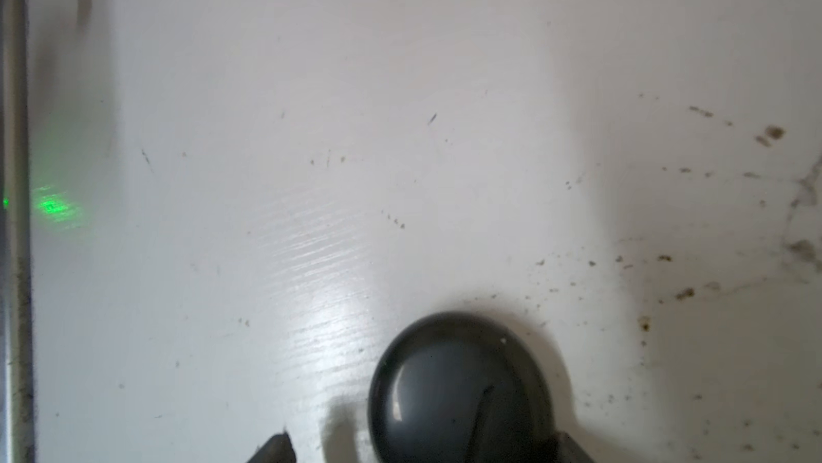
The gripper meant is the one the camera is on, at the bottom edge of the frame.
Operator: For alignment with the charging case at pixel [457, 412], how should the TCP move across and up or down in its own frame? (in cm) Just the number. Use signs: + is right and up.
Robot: (1.1, 1.6)
